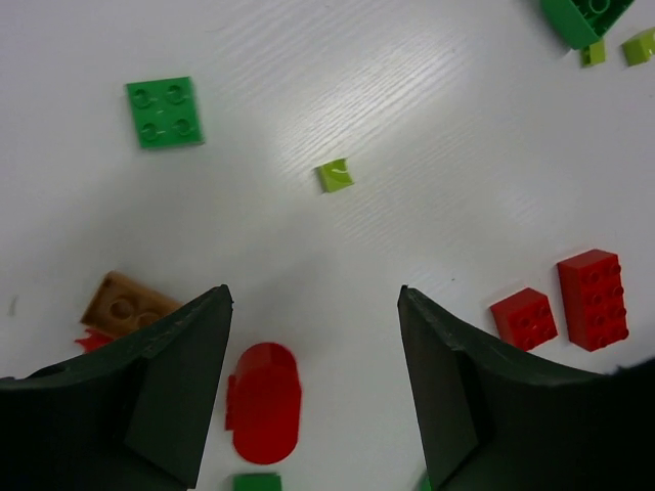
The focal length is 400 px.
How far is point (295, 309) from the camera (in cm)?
24.9
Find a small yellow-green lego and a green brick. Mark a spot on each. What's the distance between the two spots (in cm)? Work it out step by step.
Small yellow-green lego: at (335, 178), depth ≈ 22.8 cm
Green brick: at (165, 115), depth ≈ 19.8 cm
Difference in the image plane ≈ 8.9 cm
Depth difference = 22.8 - 19.8 = 3.0 cm
Straight-line distance = √(difference in the image plane² + depth difference²) = √(8.9² + 3.0²) = 9.4 cm
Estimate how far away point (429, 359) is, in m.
0.106
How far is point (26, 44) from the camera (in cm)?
19.7
